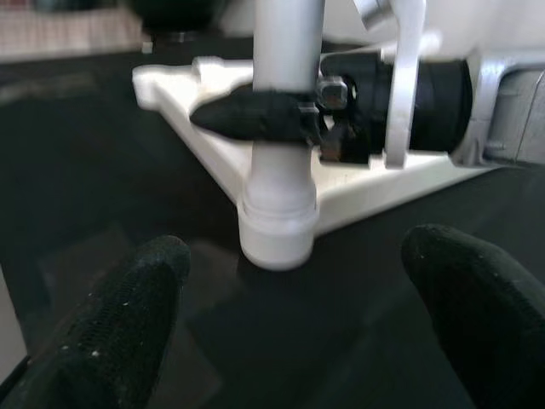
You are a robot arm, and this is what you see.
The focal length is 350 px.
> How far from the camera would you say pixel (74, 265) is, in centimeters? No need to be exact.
23 centimeters.
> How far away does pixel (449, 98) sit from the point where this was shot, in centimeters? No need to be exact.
15 centimeters.
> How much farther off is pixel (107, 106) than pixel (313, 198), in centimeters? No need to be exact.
21 centimeters.
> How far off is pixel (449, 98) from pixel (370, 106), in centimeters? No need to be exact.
3 centimeters.
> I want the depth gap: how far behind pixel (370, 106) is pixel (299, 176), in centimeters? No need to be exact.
4 centimeters.
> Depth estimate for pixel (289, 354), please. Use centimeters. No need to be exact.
20 centimeters.
